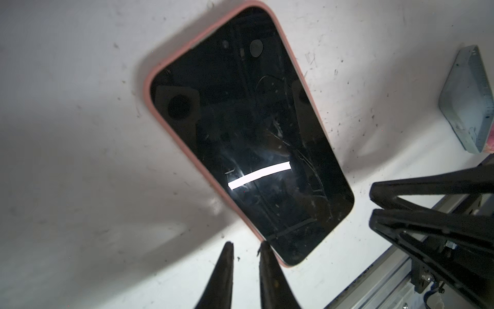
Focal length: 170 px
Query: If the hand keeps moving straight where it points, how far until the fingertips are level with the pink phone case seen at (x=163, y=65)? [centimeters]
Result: 2.7 centimeters
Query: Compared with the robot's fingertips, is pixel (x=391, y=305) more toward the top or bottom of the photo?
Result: bottom
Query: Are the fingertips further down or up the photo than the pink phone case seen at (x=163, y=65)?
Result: down
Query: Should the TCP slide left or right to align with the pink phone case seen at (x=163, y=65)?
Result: left
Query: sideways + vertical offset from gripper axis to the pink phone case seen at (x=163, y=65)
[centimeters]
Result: 3.7 centimeters left; 8.5 centimeters up
